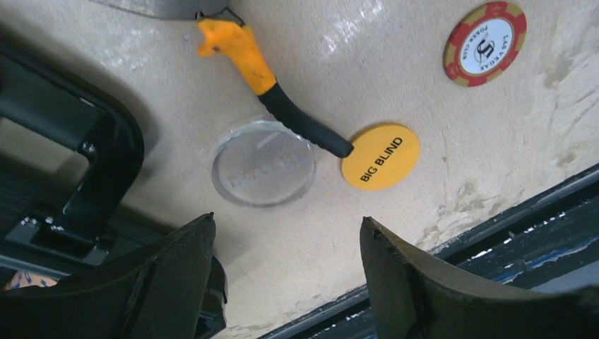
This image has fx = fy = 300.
**Question:** The yellow chip near [381, 160] width (centimetres)?
**Answer:** Approximately 5 centimeters.

**Question:** From the red-rimmed chip near [487, 37], how far is the yellow chip near [381, 160] (centimetres)?
**Answer:** I get 8 centimeters.

**Question:** What's the distance from my viewpoint to the red-rimmed chip near [487, 37] (centimetres)?
**Answer:** That's 14 centimeters.

